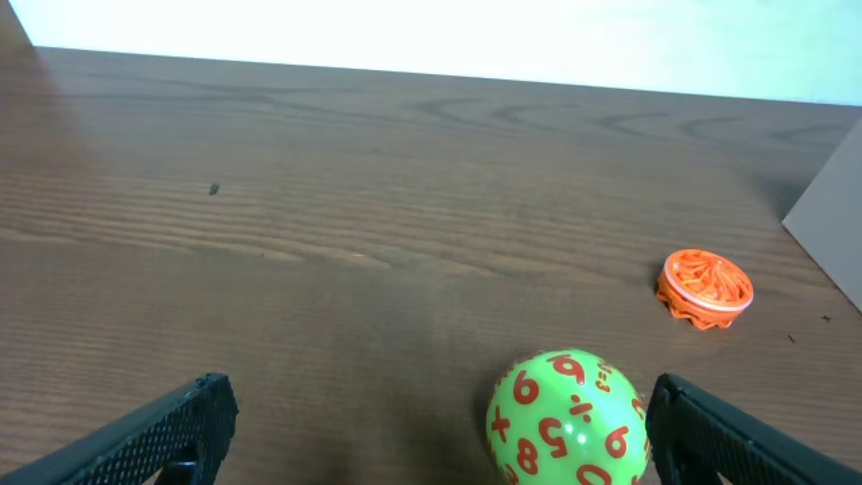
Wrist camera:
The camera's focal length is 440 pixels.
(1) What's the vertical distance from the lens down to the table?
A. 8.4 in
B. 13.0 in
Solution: A
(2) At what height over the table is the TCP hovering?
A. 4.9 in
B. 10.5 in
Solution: A
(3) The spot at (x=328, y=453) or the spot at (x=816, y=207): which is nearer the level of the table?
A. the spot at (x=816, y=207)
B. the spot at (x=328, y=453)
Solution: B
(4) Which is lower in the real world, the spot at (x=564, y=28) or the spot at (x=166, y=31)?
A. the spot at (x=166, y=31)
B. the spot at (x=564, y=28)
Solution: A
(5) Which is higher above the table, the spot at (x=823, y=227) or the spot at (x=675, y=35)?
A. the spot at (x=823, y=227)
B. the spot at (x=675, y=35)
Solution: B
